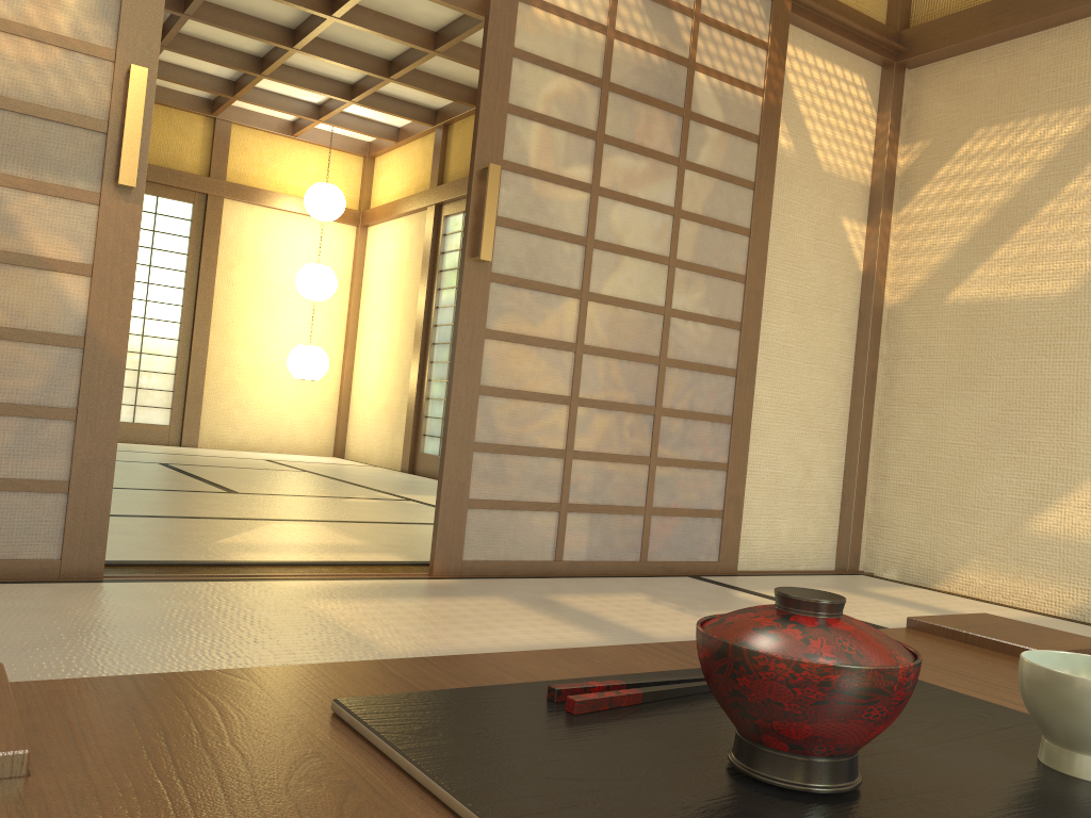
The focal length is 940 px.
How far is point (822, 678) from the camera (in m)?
0.39
